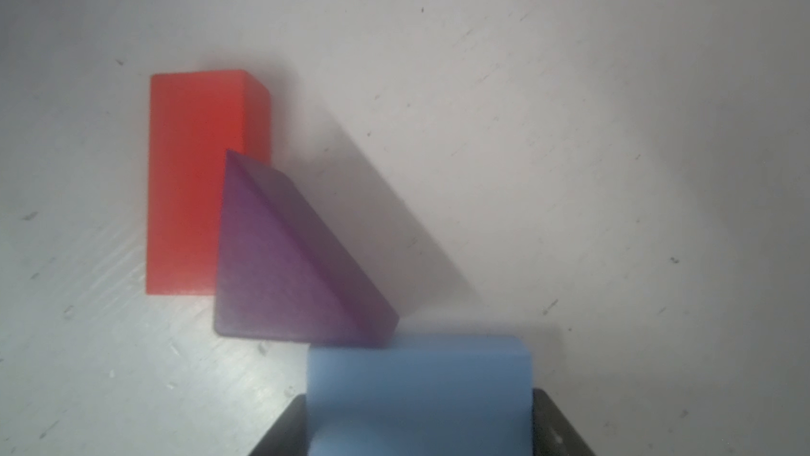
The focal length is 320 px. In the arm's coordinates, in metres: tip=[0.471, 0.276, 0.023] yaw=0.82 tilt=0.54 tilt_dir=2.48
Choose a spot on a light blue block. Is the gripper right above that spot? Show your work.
Light blue block: pixel (419, 398)
Spot straight below the gripper: (399, 400)
Gap right in the image: about 0.004 m
Gap up in the image: about 0.007 m
Image right, in the arm's axes = (cos(yaw), sin(yaw)) = (cos(0.82), sin(0.82)) = (0.682, 0.731)
Image up, in the arm's axes = (-sin(yaw), cos(yaw)) = (-0.731, 0.682)
Move = gap right * image right + gap up * image up = 0.004 * (0.682, 0.731) + 0.007 * (-0.731, 0.682) = (-0.002, 0.008) m
Goal = tip + move = (0.471, 0.276) + (-0.002, 0.008) = (0.469, 0.284) m
Length of the move = sqrt((-0.002)^2 + 0.008^2) = 0.008 m
Lined up (within 0.02 m)? 0.008 < 0.02, so yes
